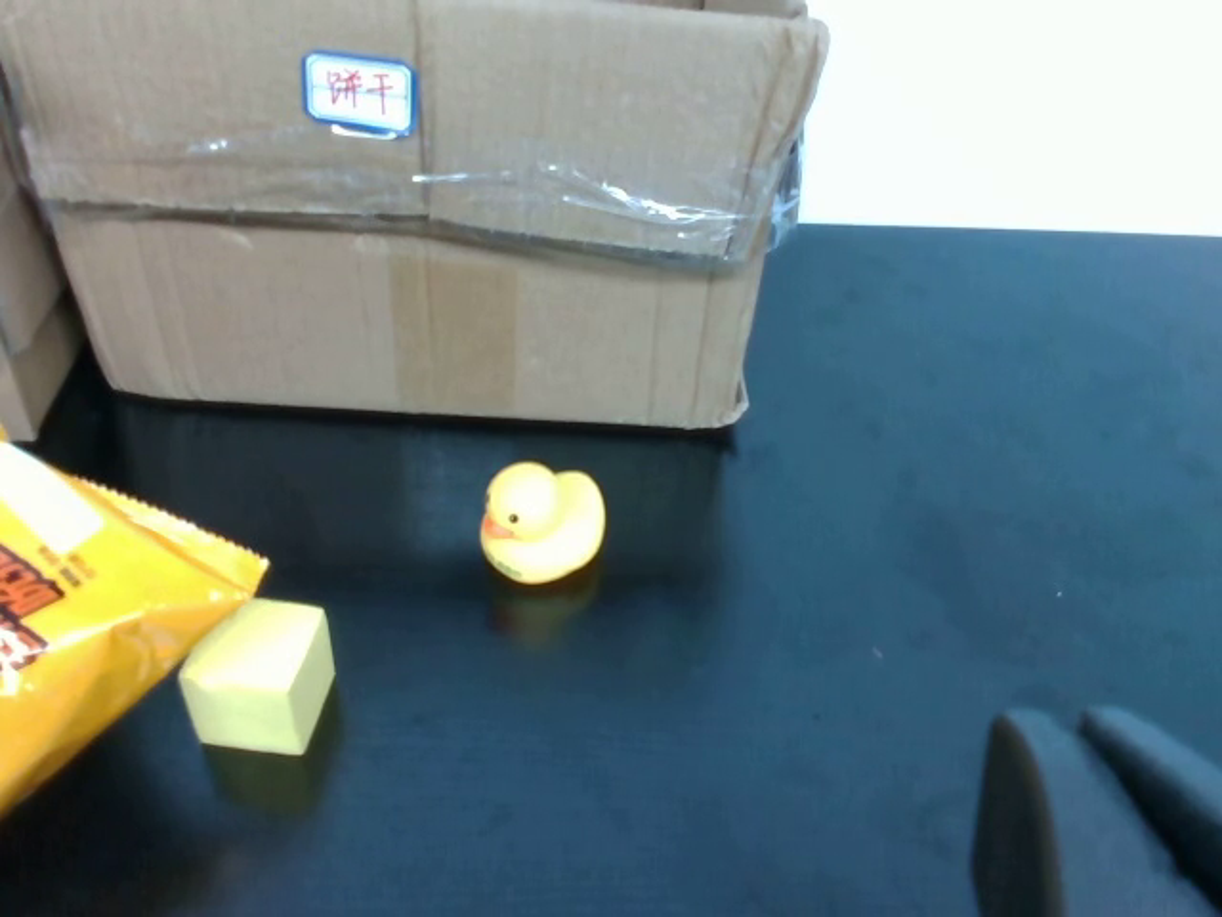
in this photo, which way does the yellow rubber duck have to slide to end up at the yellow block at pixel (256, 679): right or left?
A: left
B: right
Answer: A: left
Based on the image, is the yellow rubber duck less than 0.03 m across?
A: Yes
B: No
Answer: B: No
